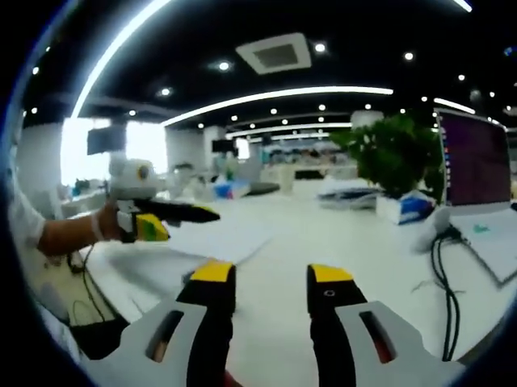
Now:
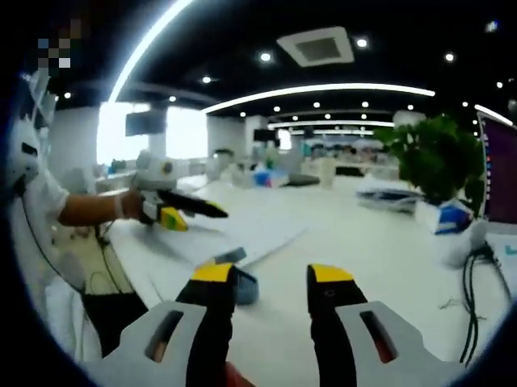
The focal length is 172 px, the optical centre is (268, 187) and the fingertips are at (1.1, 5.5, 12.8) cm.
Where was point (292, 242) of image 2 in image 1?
[259, 251]
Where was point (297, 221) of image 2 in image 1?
[262, 229]
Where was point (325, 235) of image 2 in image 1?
[290, 239]
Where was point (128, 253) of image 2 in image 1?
[107, 276]
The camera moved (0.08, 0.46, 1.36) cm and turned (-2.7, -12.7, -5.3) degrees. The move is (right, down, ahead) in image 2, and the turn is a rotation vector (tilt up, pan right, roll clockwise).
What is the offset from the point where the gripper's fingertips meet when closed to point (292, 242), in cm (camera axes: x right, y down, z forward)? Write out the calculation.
Same point in image 1: (259, 251)
Lens distortion: small
Without the rotation = (259, 251) rotated by (2.7, 12.7, 5.3) degrees = (292, 243)
Parallax in y = 243 − 242 = 1 px, too small to triangulate
Depth ≈ 26.8 cm
Right of the camera ≈ 4.0 cm
Down from the camera ≈ 8.9 cm
Offset = (right, down, depth) − fingertips = (4.0, 8.9, 26.8) − (1.1, 5.5, 12.8) = (2.9, 3.4, 14.0) cm
If I closed now, would that point be between the fingertips? no
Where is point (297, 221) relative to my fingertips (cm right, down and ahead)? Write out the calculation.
Same point in image 1: (262, 229)
Lens distortion: small
Without the rotation = (262, 229) rotated by (2.7, 12.7, 5.3) degrees = (297, 222)
Parallax in y = 222 − 221 = 1 px, too small to triangulate
Depth ≈ 35.8 cm
Right of the camera ≈ 6.2 cm
Down from the camera ≈ 7.1 cm
Offset = (right, down, depth) − fingertips = (6.2, 7.1, 35.8) − (1.1, 5.5, 12.8) = (5.1, 1.6, 23.0) cm
If I closed now, would that point be between the fingertips? no
